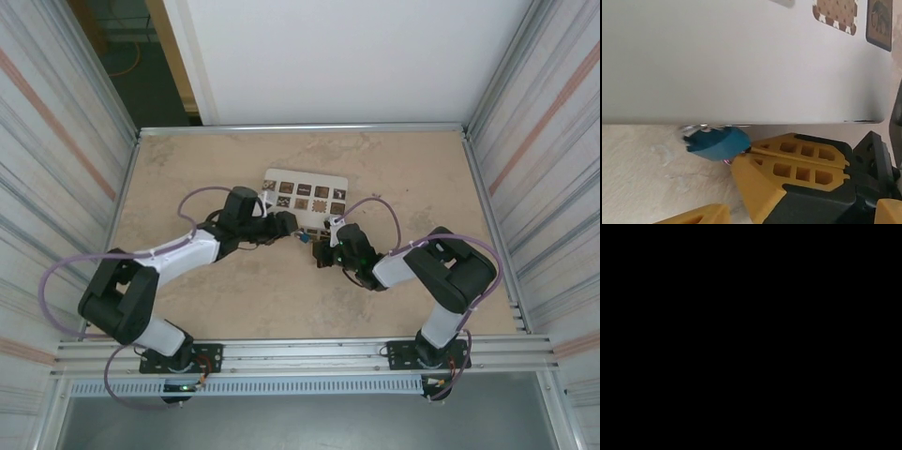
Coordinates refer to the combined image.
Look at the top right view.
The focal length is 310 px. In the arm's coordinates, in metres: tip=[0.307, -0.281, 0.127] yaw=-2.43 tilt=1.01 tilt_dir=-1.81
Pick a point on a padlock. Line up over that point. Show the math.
Padlock: pixel (714, 143)
Going straight down, the gripper lands at: (632, 173)
Offset right in the picture: about 0.019 m
Offset up in the picture: about 0.017 m
Picture right, in the arm's axes = (cos(yaw), sin(yaw)) = (cos(-2.43), sin(-2.43)) = (-0.757, -0.653)
Picture up, in the arm's axes = (-sin(yaw), cos(yaw)) = (0.653, -0.757)
Move = offset right * picture right + offset up * picture up = 0.019 * (-0.757, -0.653) + 0.017 * (0.653, -0.757) = (-0.003, -0.025) m
Goal = tip + move = (0.307, -0.281) + (-0.003, -0.025) = (0.304, -0.306) m
Distance to move = sqrt((-0.003)^2 + (-0.025)^2) = 0.025 m
Lined up already (within 0.02 m)? 0.025 >= 0.02, so no
